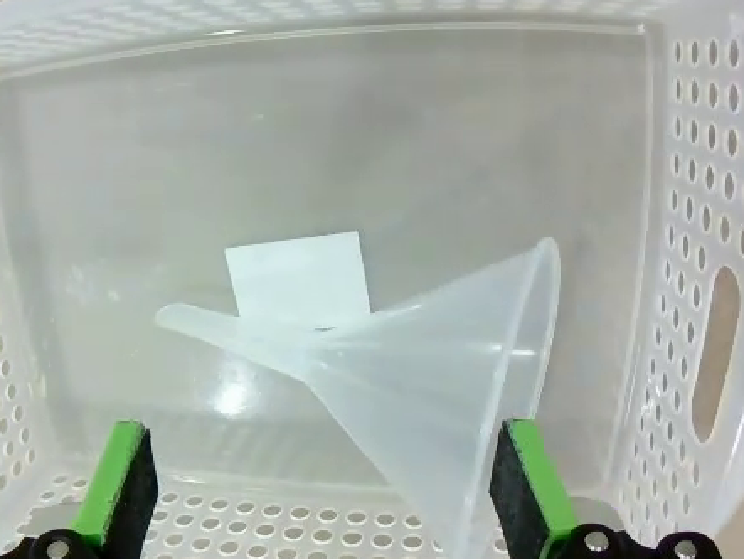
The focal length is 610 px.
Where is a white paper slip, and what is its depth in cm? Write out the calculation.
Position in the image: (298, 280)
Endpoints: (234, 292), (364, 275)
Size in the image = √((364 - 234)² + (292 - 275)²) = 131 px
Physical size ≈ 5.1 cm
Depth = focal length × physical size / size in the image = 610 × 5.1 / 131 = 23.7 cm
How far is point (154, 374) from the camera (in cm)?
25.4
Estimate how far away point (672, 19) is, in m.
0.15
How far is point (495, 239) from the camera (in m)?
0.21
